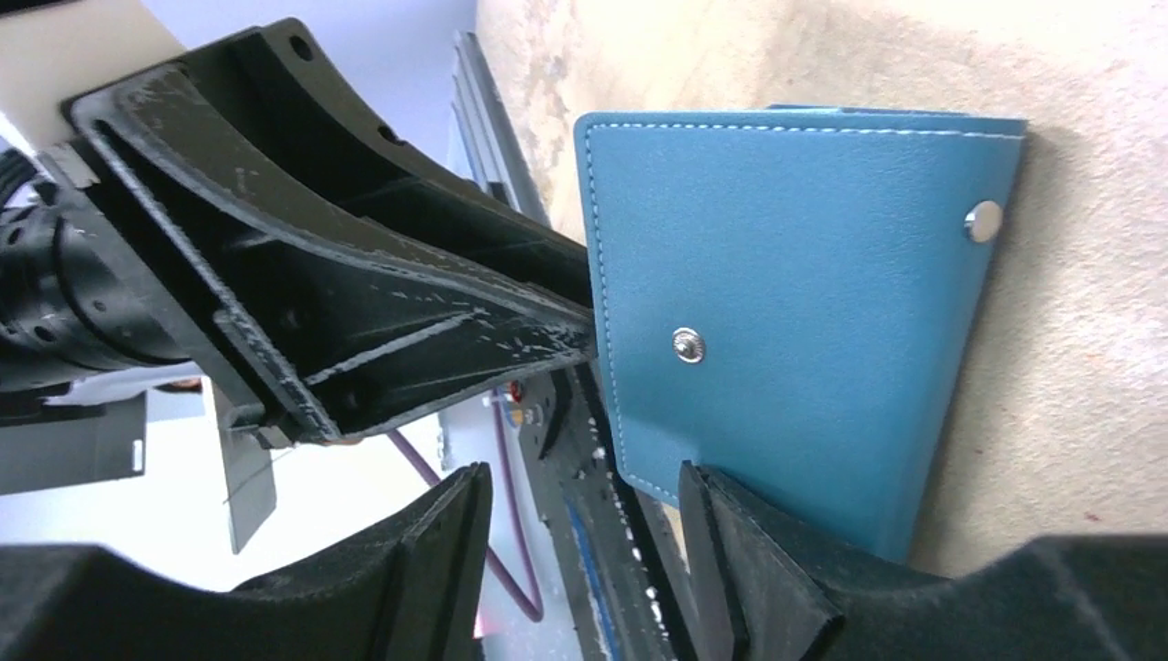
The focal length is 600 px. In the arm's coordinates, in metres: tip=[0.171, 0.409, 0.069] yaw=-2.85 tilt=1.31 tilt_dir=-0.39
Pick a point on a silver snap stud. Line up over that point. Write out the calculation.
Silver snap stud: at (984, 219)
Where the gripper would land: (775, 461)
Offset right in the picture: about 0.068 m
Offset up in the picture: about 0.058 m
Picture right, in the arm's axes = (cos(yaw), sin(yaw)) = (cos(-2.85), sin(-2.85)) = (-0.958, -0.287)
Picture up, in the arm's axes = (-sin(yaw), cos(yaw)) = (0.287, -0.958)
Move = offset right * picture right + offset up * picture up = 0.068 * (-0.958, -0.287) + 0.058 * (0.287, -0.958) = (-0.048, -0.075) m
Goal = tip + move = (0.171, 0.409) + (-0.048, -0.075) = (0.123, 0.334) m
Length of the move = sqrt((-0.048)^2 + (-0.075)^2) = 0.089 m
Lined up to begin with (within 0.02 m)? 0.089 >= 0.02, so no
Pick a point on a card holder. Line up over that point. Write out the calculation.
Card holder: at (792, 223)
Where the gripper would land: (775, 461)
Offset right in the picture: about 0.046 m
Offset up in the picture: about 0.058 m
Picture right, in the arm's axes = (cos(yaw), sin(yaw)) = (cos(-2.85), sin(-2.85)) = (-0.958, -0.287)
Picture up, in the arm's axes = (-sin(yaw), cos(yaw)) = (0.287, -0.958)
Move = offset right * picture right + offset up * picture up = 0.046 * (-0.958, -0.287) + 0.058 * (0.287, -0.958) = (-0.027, -0.069) m
Goal = tip + move = (0.171, 0.409) + (-0.027, -0.069) = (0.144, 0.340) m
Length of the move = sqrt((-0.027)^2 + (-0.069)^2) = 0.074 m
Lined up to begin with (within 0.02 m)? 0.074 >= 0.02, so no
